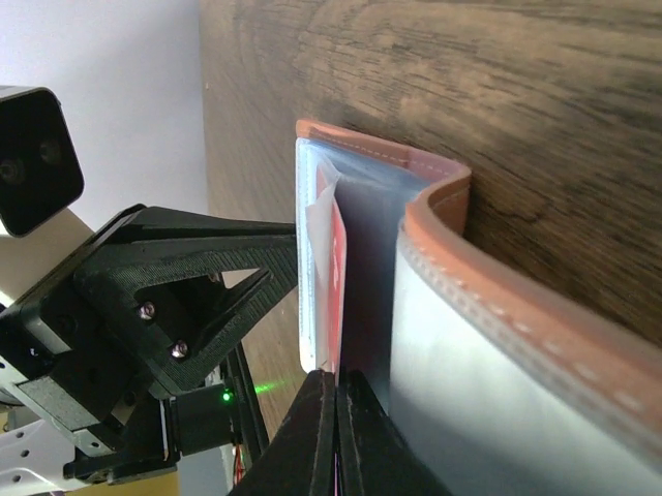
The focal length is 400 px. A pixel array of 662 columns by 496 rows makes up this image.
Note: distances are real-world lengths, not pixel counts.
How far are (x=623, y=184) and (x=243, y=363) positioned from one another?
0.423 m

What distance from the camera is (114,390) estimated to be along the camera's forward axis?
0.493 feet

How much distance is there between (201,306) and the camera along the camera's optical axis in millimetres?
176

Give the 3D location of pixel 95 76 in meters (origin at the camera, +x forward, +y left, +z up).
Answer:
(0.474, 0.277, 0.203)

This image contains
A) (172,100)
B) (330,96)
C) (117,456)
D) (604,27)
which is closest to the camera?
(604,27)

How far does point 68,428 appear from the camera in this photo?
14.4 centimetres

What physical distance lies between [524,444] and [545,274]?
0.084 ft

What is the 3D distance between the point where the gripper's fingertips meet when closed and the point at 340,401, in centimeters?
1.8

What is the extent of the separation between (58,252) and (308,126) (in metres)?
0.112

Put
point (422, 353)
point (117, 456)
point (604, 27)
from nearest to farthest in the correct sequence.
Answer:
point (604, 27)
point (422, 353)
point (117, 456)

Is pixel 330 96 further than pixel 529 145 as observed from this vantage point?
Yes

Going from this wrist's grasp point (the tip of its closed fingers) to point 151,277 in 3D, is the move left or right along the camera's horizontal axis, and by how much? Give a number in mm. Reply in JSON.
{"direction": "left", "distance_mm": 65}

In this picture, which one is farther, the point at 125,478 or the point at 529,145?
the point at 125,478

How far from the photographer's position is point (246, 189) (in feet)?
0.939

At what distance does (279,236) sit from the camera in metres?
0.150

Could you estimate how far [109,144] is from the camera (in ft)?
1.709

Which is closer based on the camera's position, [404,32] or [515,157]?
[515,157]

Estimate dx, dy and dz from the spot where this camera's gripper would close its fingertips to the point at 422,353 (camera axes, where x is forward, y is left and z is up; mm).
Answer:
(-24, -15, 16)

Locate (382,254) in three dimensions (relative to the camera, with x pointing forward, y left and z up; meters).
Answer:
(0.097, -0.013, -0.002)

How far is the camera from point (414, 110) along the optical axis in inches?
3.58

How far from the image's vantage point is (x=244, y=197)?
29.8cm

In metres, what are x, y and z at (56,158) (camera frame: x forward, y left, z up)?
(0.148, 0.101, 0.033)

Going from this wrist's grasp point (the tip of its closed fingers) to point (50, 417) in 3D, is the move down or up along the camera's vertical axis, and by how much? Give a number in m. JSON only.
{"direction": "down", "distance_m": 0.026}

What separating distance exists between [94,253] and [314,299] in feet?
0.280

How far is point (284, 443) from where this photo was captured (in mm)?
60
